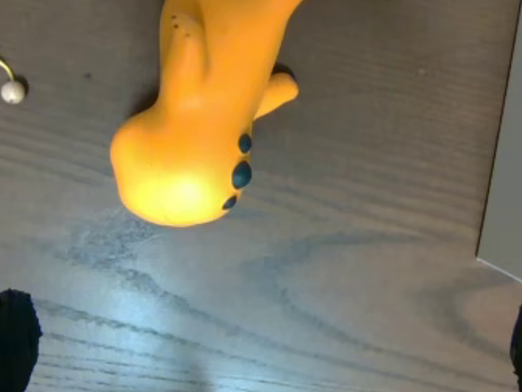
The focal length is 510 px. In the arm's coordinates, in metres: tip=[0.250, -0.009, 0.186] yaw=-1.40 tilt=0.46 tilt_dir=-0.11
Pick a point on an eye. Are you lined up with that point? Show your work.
Eye: pixel (241, 171)
Spot straight below the gripper: (223, 208)
Error right in the picture ≈ 0.008 m
Error up in the picture ≈ 0.018 m
Picture right, in the arm's axes = (cos(yaw), sin(yaw)) = (cos(-1.40), sin(-1.40)) = (0.170, -0.985)
Picture up, in the arm's axes = (-sin(yaw), cos(yaw)) = (0.985, 0.170)
Move = error right * picture right + error up * picture up = 0.008 * (0.170, -0.985) + 0.018 * (0.985, 0.170) = (0.019, -0.005) m
Goal = tip + move = (0.250, -0.009) + (0.019, -0.005) = (0.269, -0.014) m
Length of the move = sqrt(0.019^2 + (-0.005)^2) = 0.01965 m
Lined up (within 0.02 m)? 0.01965 < 0.02, so yes
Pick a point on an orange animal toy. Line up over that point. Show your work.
Orange animal toy: pixel (182, 142)
Spot straight below the gripper: (223, 208)
Error right in the picture ≈ -0.019 m
Error up in the picture ≈ 0.031 m
Picture right, in the arm's axes = (cos(yaw), sin(yaw)) = (cos(-1.40), sin(-1.40)) = (0.170, -0.985)
Picture up, in the arm's axes = (-sin(yaw), cos(yaw)) = (0.985, 0.170)
Move = error right * picture right + error up * picture up = -0.019 * (0.170, -0.985) + 0.031 * (0.985, 0.170) = (0.027, 0.024) m
Goal = tip + move = (0.250, -0.009) + (0.027, 0.024) = (0.277, 0.015) m
Length of the move = sqrt(0.027^2 + 0.024^2) = 0.036 m
Lined up to begin with (within 0.02 m)? 0.036 >= 0.02, so no
